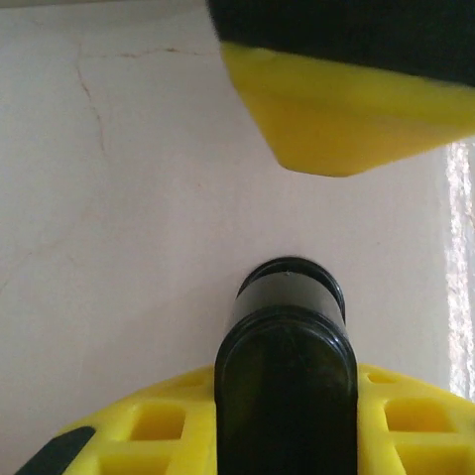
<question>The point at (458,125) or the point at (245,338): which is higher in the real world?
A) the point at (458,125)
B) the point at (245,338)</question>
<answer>A</answer>
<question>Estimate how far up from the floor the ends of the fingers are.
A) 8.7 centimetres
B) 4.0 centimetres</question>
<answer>B</answer>
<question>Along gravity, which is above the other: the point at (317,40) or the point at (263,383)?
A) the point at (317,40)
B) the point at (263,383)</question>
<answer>A</answer>
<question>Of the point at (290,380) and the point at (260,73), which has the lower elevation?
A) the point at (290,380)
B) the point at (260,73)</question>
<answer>A</answer>
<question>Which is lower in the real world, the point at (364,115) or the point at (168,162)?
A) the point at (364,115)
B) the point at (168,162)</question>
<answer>B</answer>
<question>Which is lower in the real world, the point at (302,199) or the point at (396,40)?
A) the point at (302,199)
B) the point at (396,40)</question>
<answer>A</answer>
